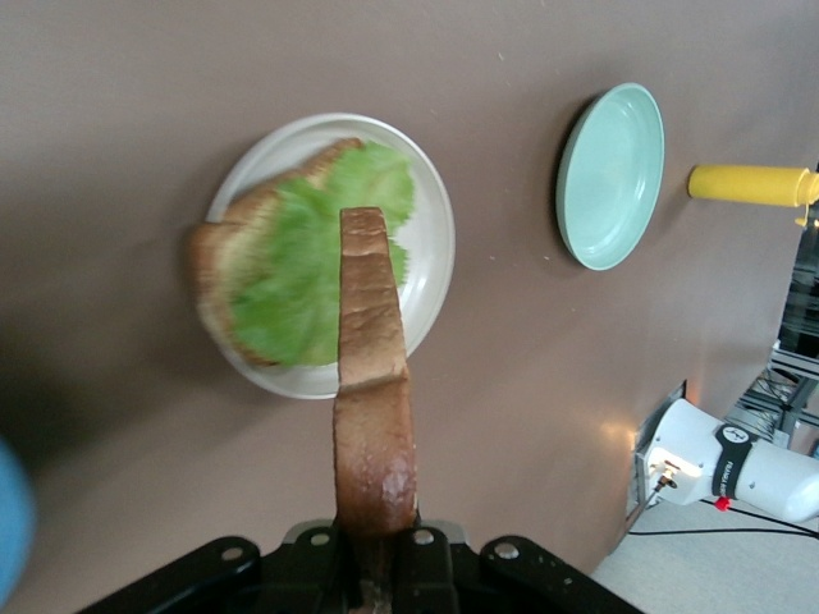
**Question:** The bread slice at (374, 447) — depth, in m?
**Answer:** I'd estimate 0.122 metres.

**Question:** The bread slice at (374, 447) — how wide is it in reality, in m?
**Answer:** Around 0.019 metres, I'd say.

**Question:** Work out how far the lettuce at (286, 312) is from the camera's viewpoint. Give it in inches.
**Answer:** The depth is 12.2 inches.

